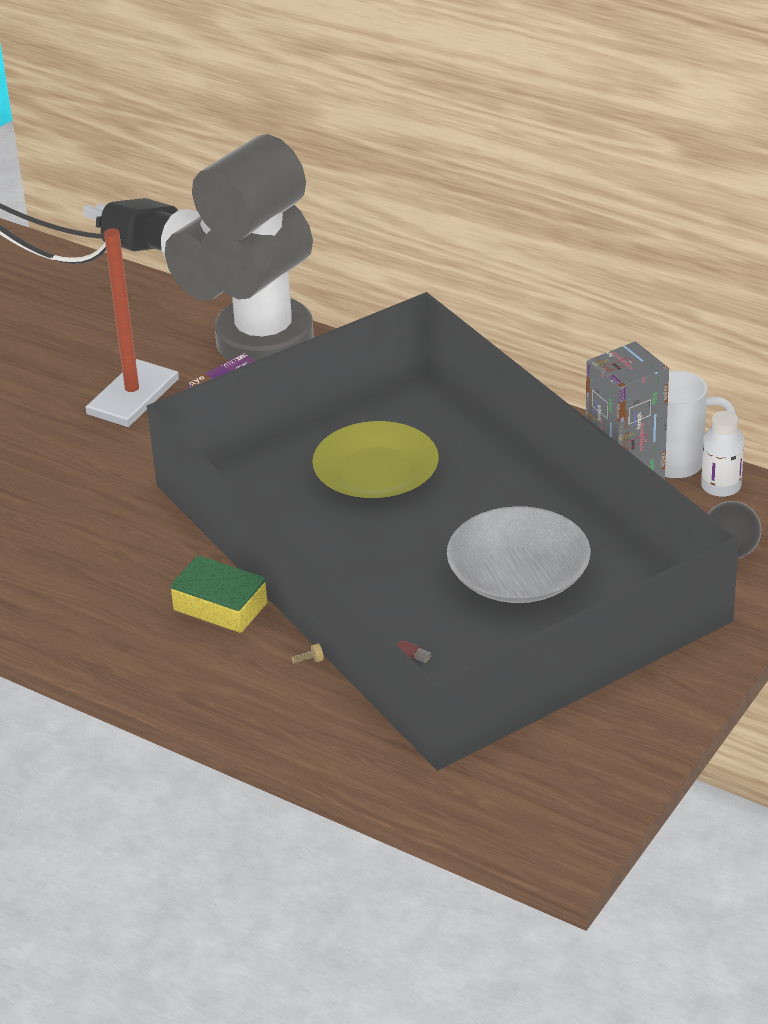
1. Now find how far the spot at (509, 251) is from the plate at (375, 459). Answer in m. No need to be exact.
0.5
2. Say how far the bottle at (722, 455) is from the plug at (414, 651). Answer in m. No need to be exact.
0.5
3. From where this photo was taken, how far away is the spot at (25, 45)? Answer in m. No need to be exact.
3.6
4. From the camera, how far is the bowl at (518, 554)? Answer in m. No need to be exact.
2.8
5. What distance separates the bottle at (722, 455) from the camera? Answer in m. No need to be exact.
2.8
6. At what distance from the camera does the plug at (414, 651) appear? Answer in m. No need to be exact.
2.6
7. Find the depth of the plate at (375, 459). Answer in m. No need to be exact.
2.9
8. camera distance: the spot at (279, 552) less than the spot at (591, 975)? Return a boolean.
True
